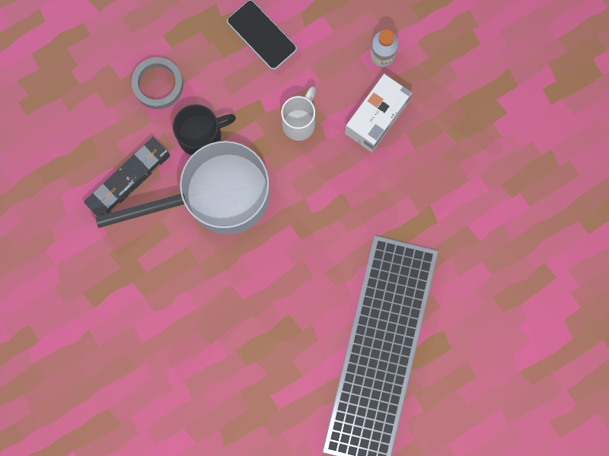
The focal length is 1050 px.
sensor-to-phone near x=262, y=35 distance: 2.14 meters
the box near x=377, y=112 depth (from camera): 2.05 meters
depth to the keyboard near x=381, y=349: 2.03 meters
